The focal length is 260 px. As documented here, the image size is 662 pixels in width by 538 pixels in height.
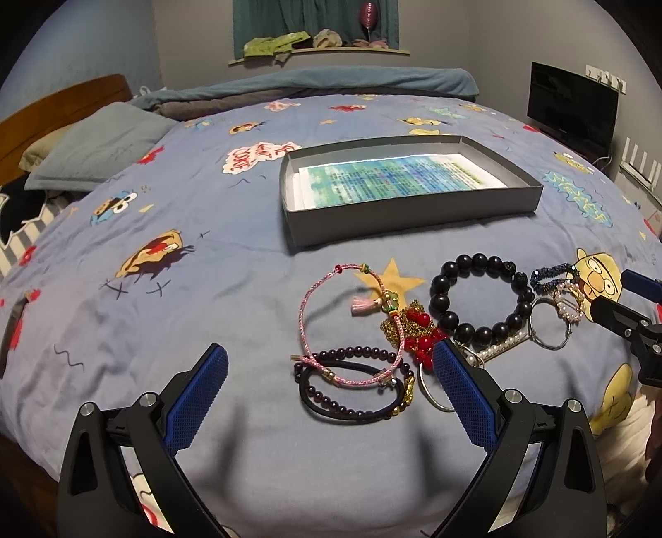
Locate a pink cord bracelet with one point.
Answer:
[350, 327]

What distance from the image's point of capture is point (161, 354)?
5.97 inches

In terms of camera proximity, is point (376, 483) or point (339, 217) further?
point (339, 217)

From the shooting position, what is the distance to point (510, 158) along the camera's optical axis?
0.38 m

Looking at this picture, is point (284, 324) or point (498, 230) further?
point (498, 230)

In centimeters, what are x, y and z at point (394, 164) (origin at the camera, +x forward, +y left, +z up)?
(34.3, -9.4, 16.1)

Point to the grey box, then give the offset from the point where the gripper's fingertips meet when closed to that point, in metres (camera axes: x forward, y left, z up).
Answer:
[410, 207], offset (0.077, -0.068, 0.092)

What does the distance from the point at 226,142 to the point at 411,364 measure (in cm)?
62.1

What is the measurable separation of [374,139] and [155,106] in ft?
4.12

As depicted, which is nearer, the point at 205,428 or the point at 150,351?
the point at 205,428

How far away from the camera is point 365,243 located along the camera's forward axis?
0.22m

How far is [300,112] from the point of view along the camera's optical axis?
706 mm

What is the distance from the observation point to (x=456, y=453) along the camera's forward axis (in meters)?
0.11

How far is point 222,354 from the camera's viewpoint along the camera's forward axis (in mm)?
102

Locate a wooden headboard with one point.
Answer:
(54, 108)

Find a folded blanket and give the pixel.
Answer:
(331, 85)

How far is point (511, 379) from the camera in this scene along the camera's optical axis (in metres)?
0.13

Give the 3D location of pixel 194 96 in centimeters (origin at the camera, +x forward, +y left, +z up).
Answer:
(88.2, 66.3, 85.9)

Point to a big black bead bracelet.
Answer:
[480, 298]

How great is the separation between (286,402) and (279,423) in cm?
1.5

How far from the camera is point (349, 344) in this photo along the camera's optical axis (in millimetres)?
163

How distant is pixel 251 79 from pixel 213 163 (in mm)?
895
